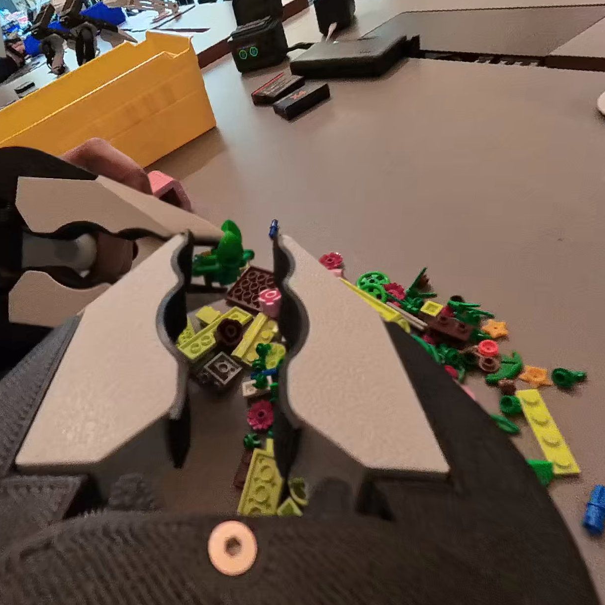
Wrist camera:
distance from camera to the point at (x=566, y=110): 31 centimeters
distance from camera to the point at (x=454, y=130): 33 centimeters
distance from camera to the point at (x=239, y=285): 27 centimeters
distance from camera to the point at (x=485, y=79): 37 centimeters
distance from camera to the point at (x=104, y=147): 19 centimeters
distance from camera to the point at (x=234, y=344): 23 centimeters
